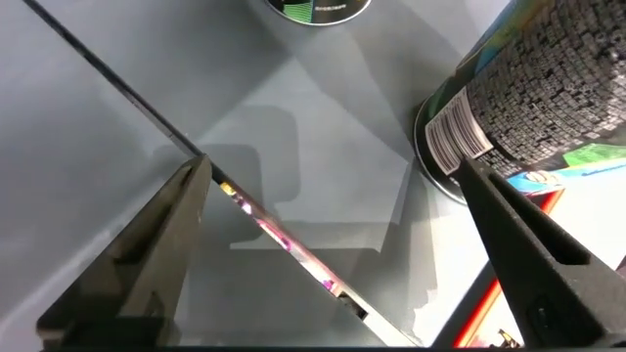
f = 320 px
Can you tell how far pixel (519, 122) is from the camera?
Options: 0.060 meters | 0.100 meters
Answer: 0.100 meters
Can you tell how far pixel (316, 43) is from the camera?
Options: 0.250 meters | 0.174 meters
Answer: 0.174 meters
Can you tell how far pixel (498, 323) is from the camera?
Options: 0.140 meters | 0.256 meters
Answer: 0.140 meters
Can you tell how far pixel (360, 239) is from the camera?
Options: 0.307 meters | 0.144 meters
Answer: 0.144 meters
Can you tell how far pixel (31, 220) is from the camera?
Options: 0.139 meters | 0.198 meters
Answer: 0.139 meters
Can you tell how far pixel (329, 204) is from the camera?
Options: 0.148 meters | 0.087 meters
Answer: 0.148 meters
How far into the scene is pixel (449, 140), counting from the camera?
Options: 0.065 meters | 0.132 meters
Answer: 0.132 meters
